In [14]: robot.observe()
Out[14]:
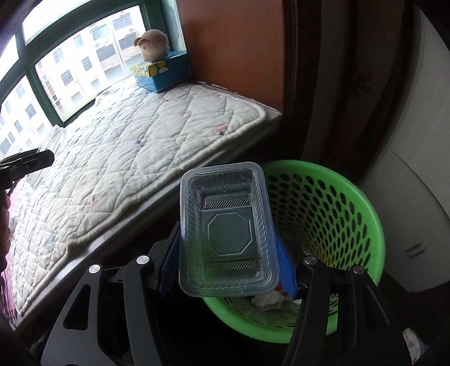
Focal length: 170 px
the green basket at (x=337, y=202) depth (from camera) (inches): 10
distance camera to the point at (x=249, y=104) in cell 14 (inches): 11
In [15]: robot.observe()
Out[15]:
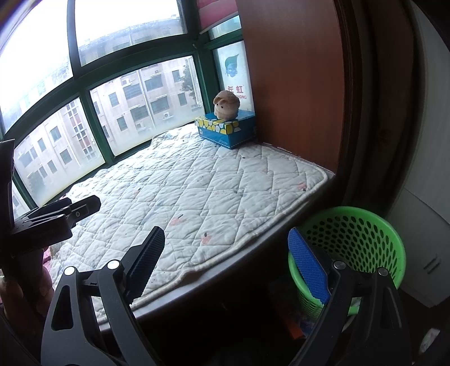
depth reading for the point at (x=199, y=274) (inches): 10
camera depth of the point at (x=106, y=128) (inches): 26
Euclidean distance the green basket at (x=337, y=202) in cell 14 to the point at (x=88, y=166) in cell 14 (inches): 18
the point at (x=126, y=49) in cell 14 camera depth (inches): 21
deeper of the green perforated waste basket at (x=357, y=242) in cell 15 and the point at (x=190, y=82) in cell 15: point at (x=190, y=82) in cell 15
